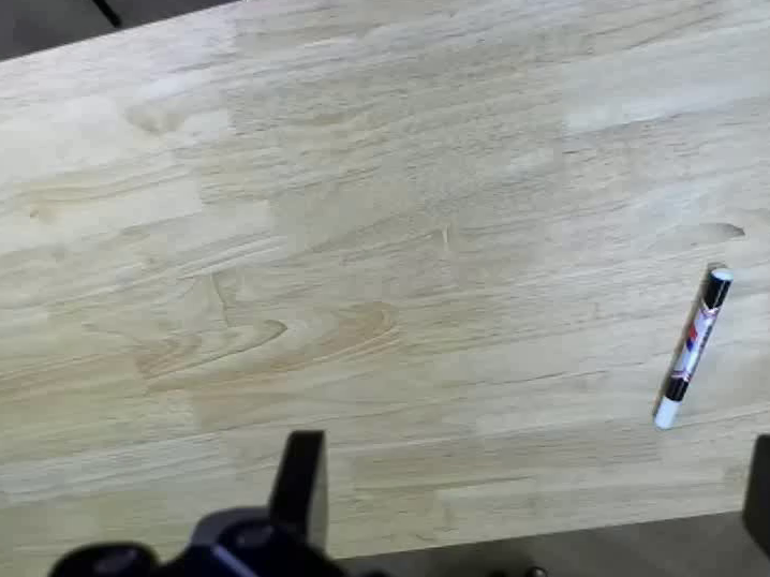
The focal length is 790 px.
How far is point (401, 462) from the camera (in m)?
0.738
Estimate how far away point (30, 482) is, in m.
0.788
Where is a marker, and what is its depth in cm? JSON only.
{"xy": [693, 345], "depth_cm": 63.9}
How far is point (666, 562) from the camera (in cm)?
176.4
